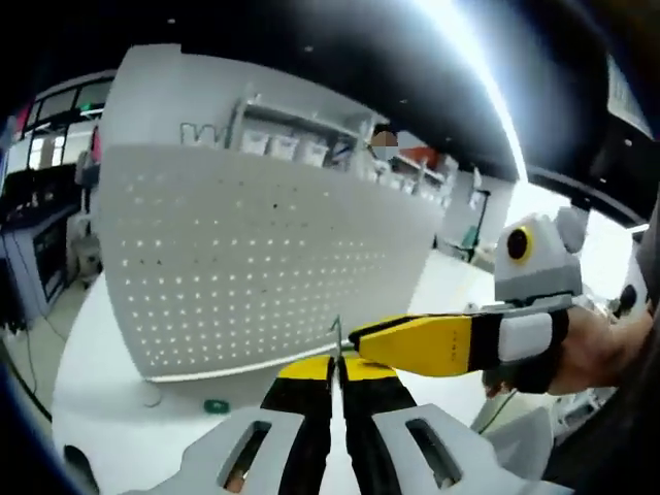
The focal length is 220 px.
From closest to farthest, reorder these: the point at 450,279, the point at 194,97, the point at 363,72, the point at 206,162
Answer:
the point at 206,162 < the point at 450,279 < the point at 194,97 < the point at 363,72

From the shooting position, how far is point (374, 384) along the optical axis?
73 mm

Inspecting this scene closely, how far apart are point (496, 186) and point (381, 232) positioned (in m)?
5.35

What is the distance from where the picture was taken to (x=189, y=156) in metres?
0.19

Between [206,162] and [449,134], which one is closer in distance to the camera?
[206,162]

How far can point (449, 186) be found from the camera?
443.3 centimetres

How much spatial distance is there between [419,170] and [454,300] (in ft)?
10.47

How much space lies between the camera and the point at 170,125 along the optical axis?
167.5 centimetres

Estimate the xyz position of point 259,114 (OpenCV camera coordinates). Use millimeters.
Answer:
(-821, -1529, 1991)

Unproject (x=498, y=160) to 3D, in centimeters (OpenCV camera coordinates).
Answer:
(354.9, -197.8, 339.5)

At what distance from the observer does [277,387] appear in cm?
7.5

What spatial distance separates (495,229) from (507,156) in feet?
5.56

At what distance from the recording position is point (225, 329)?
11.89 inches

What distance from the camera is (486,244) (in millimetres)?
3301

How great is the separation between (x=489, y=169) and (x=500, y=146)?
1206mm

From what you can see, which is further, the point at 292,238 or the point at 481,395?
the point at 481,395

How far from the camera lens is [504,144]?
2712mm
